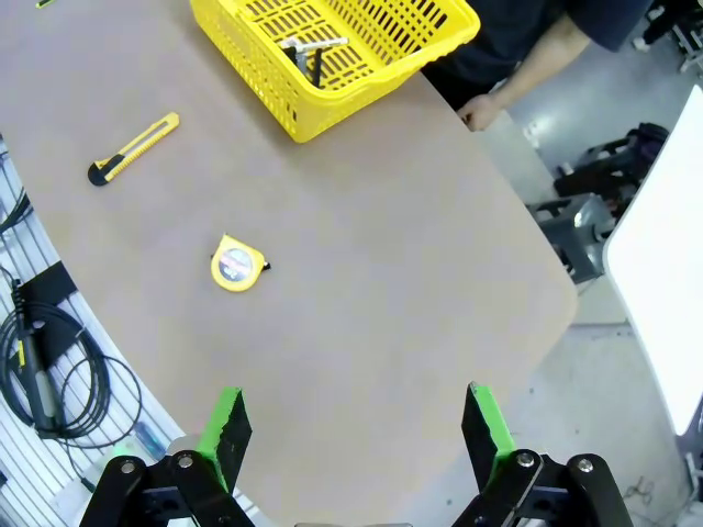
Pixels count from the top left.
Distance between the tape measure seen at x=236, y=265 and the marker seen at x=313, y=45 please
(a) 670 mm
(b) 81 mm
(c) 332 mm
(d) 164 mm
(c) 332 mm
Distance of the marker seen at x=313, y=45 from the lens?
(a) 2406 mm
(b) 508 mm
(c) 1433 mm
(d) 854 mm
(b) 508 mm
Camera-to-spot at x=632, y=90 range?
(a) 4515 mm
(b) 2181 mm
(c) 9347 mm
(b) 2181 mm
